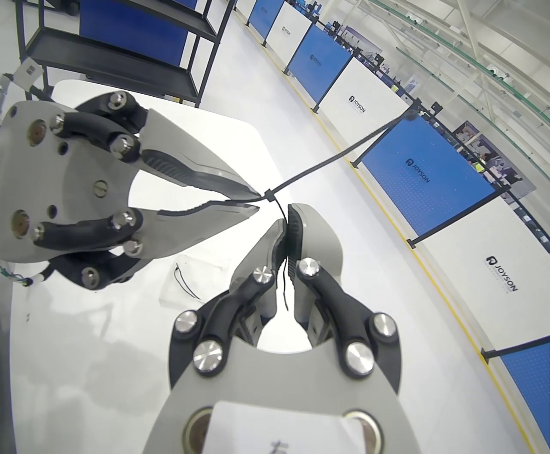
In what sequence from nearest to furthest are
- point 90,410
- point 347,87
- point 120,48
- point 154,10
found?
point 90,410 → point 154,10 → point 120,48 → point 347,87

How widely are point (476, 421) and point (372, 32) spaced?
718.7 cm

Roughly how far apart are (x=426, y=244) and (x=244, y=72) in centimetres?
366.9

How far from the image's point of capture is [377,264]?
205.6 centimetres

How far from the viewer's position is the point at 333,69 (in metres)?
3.54

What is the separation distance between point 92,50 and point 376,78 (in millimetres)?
3382

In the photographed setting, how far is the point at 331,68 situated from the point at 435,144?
90.61 inches

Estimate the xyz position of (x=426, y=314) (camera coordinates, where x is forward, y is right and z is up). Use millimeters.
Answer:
(2000, 1390, -958)

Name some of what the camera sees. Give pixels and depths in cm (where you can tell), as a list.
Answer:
- thin black zip tie (325,161)
- small black block (268,195)
- black shelf rack (129,56): 107.9 cm

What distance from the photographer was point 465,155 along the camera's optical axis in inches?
90.75

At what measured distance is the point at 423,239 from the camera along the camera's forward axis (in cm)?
258.7

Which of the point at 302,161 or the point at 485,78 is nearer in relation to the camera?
the point at 302,161

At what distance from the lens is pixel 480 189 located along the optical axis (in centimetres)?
215.7

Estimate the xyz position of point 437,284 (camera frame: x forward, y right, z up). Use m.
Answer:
(2.489, 1.854, -0.813)

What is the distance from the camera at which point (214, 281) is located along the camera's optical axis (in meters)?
0.39

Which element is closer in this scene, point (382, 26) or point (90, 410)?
point (90, 410)

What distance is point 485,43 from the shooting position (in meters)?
4.08

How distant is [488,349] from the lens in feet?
6.91
